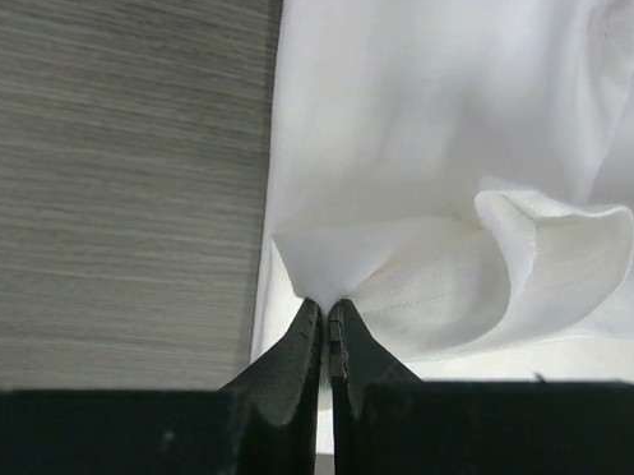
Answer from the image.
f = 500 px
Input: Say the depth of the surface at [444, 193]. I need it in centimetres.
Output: 18.7 centimetres
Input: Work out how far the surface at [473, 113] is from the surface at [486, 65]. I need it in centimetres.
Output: 1.6 centimetres
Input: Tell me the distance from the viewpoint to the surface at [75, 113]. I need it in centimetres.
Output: 16.7 centimetres
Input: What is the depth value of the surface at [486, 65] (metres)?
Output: 0.167 metres
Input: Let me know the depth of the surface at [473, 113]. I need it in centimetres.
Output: 17.5 centimetres
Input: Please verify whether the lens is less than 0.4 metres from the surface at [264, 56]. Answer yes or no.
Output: yes
